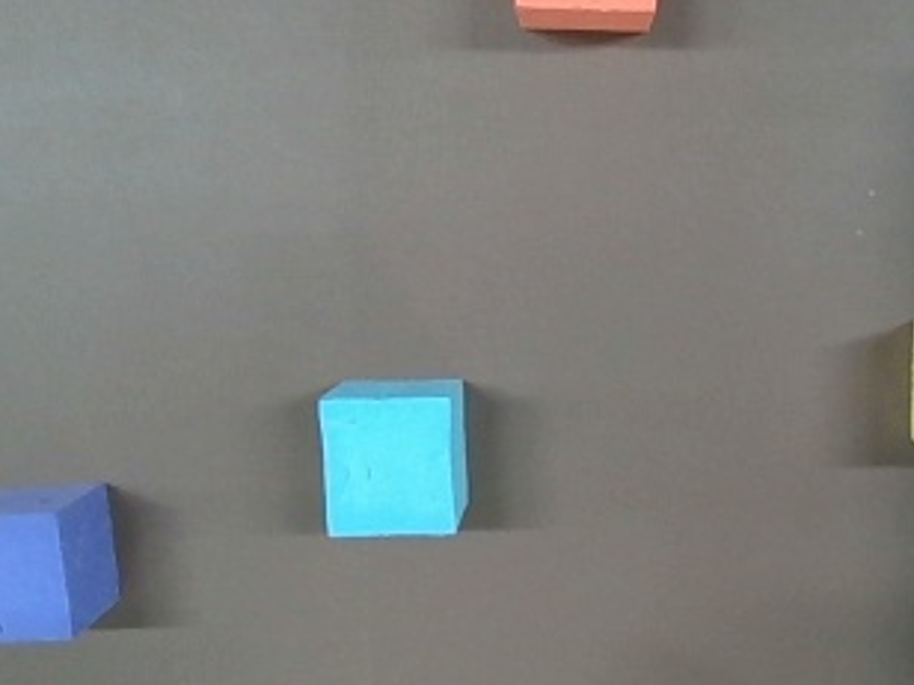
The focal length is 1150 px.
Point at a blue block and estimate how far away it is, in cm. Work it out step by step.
Location: (25, 570)
Edges: (16, 489), (26, 640)
Span in the image = √((26 - 16)² + (640 - 489)²) = 151 px
Real span ≈ 7.1 cm
Distance = focal length × real span / span in the image = 1150 × 7.1 / 151 = 54.1 cm
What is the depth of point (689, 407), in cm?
56.5
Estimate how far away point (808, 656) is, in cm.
58.5
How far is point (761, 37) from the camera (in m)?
0.536
